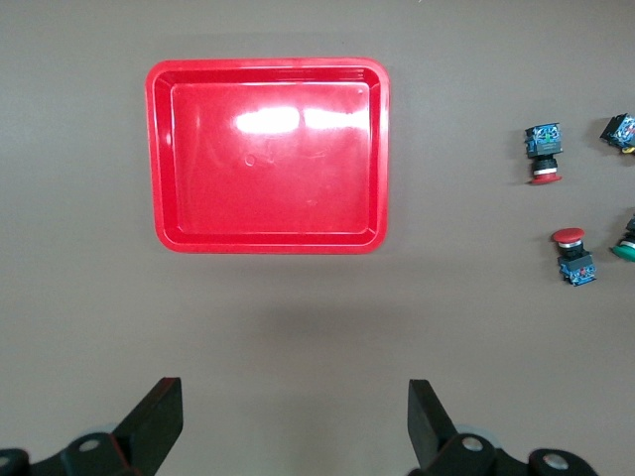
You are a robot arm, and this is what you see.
(1) Would a finger opening of 10 inches be too small for the red tray seen at 270,148?
Solution: yes
(2) Would a person carrying the red-capped button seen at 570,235 over to the red tray seen at 270,148 have to move it toward the right or the left side of the photo?
Solution: left
(3) Which is it in the photo: is the red-capped button up or down from the red tray seen at 270,148?
Solution: down
